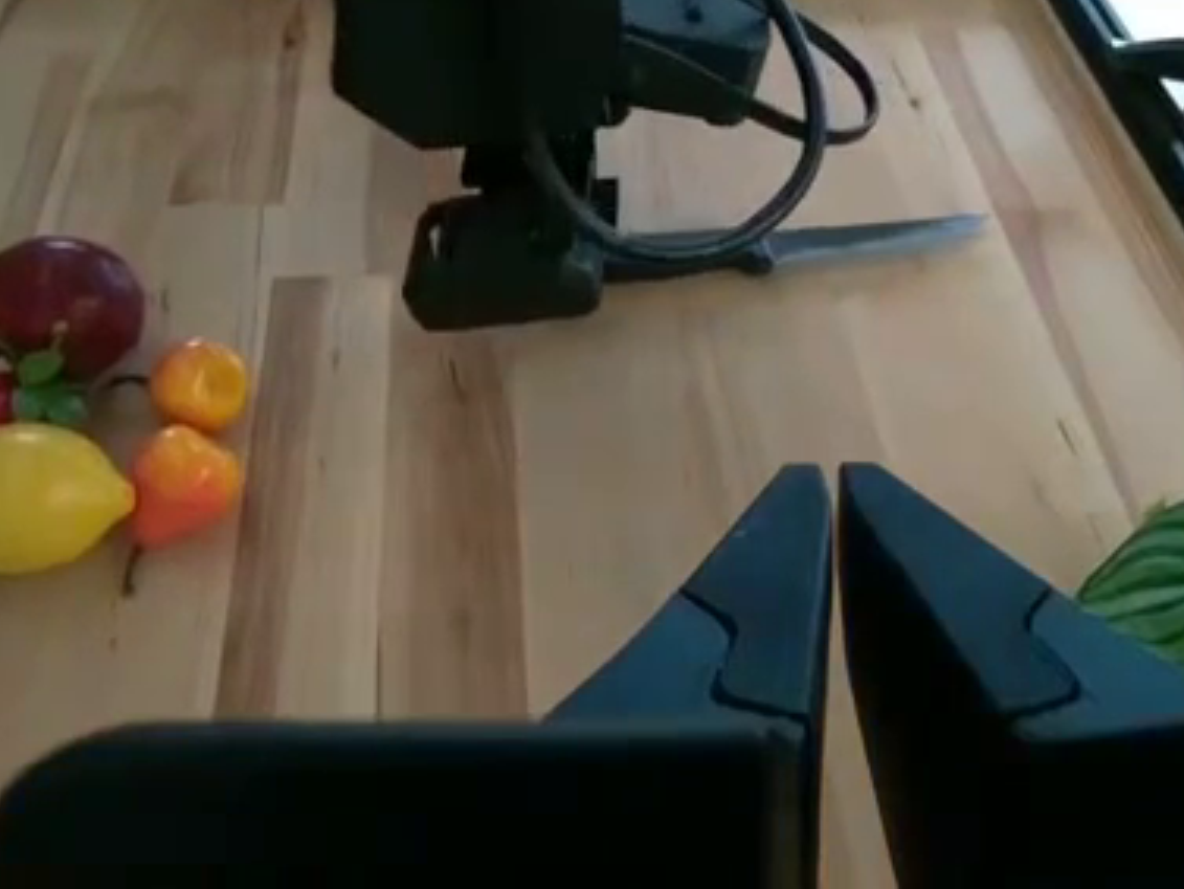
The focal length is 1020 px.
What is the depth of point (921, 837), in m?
0.074
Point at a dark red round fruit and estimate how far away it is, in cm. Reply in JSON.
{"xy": [54, 287], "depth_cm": 32.3}
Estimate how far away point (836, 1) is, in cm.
56.5
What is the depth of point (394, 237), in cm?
40.9
